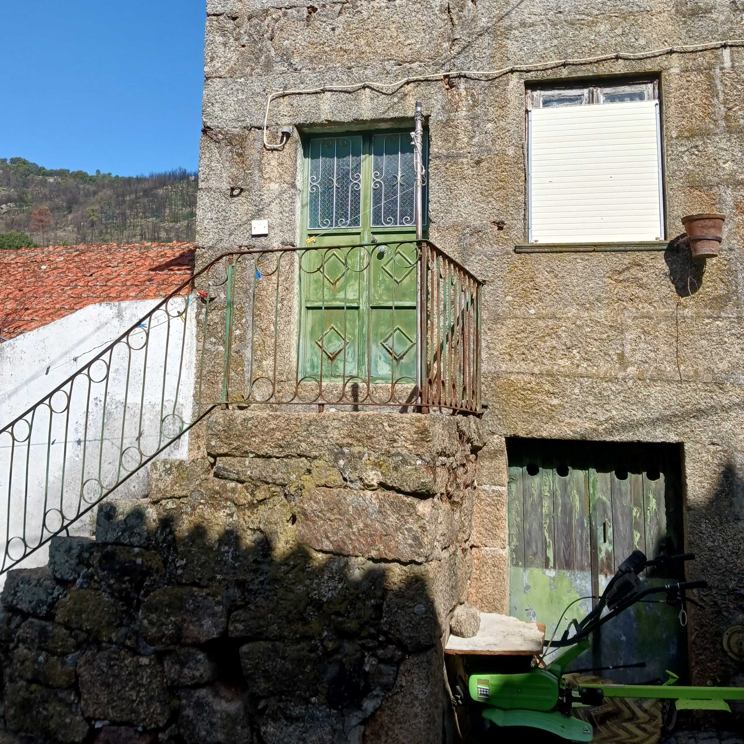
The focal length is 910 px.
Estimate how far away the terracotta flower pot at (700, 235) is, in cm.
548.0
